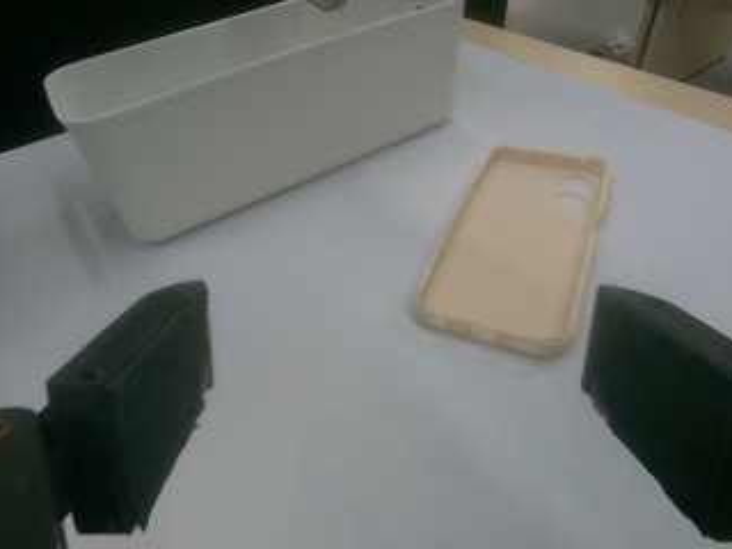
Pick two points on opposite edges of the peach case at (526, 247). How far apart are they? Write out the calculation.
Real size ~ 8.4 cm
Endpoints: (447, 229), (591, 263)
Size in pixels = sqrt((591 - 447)**2 + (263 - 229)**2) = 148 px
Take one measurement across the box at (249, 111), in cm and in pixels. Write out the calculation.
Real size ~ 26.0 cm
Endpoints: (88, 160), (458, 49)
Size in pixels = sqrt((458 - 88)**2 + (160 - 49)**2) = 386 px
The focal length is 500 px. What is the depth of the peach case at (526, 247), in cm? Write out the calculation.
Depth = focal length * real size / size in pixels = 500 * 8.4 / 148 = 28.4 cm
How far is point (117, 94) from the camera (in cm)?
34.2
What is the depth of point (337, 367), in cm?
24.6
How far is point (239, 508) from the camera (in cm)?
20.2
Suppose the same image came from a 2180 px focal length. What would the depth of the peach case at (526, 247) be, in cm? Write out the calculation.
Depth = focal length * real size / size in pixels = 2180 * 8.4 / 148 = 123.7 cm
